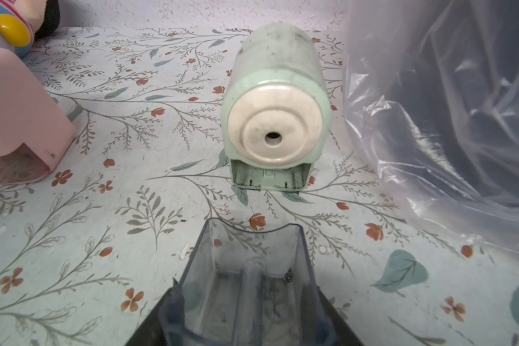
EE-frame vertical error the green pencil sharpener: Up: 74 mm.
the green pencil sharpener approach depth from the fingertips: 35 mm.
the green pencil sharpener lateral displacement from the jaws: Right: 14 mm.
